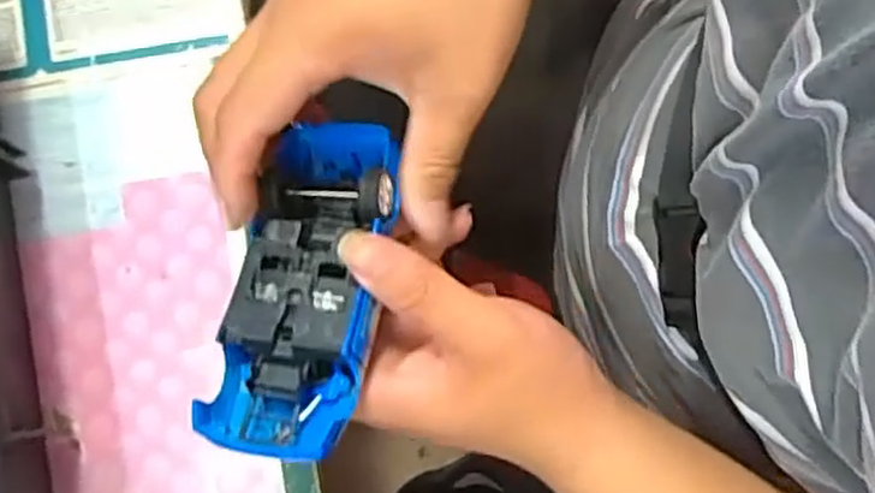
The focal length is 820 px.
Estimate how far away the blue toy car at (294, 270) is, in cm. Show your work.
Opposite edges: (362, 122), (262, 456)
Physical size ≈ 13.1 cm
Size in the image = √((362 - 262)² + (456 - 122)²) = 349 px
Distance = focal length × physical size / size in the image = 820 × 13.1 / 349 = 30.8 cm
